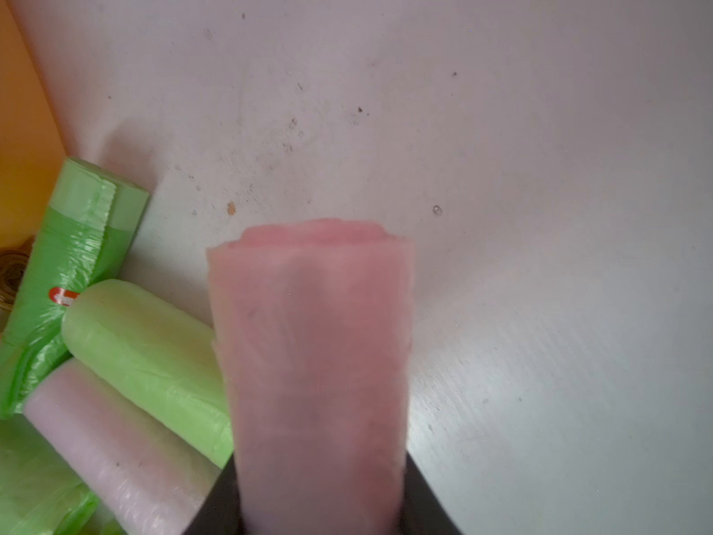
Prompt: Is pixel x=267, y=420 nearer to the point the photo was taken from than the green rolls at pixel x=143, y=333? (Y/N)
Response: Y.

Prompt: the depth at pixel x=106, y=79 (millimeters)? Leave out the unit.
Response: 189

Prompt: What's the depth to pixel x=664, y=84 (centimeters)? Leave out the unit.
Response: 17.9

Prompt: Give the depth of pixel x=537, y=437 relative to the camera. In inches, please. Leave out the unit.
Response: 7.1

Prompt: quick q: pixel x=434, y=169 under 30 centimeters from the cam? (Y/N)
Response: Y.

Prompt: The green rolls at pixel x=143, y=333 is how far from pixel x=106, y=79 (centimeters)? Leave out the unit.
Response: 17.4

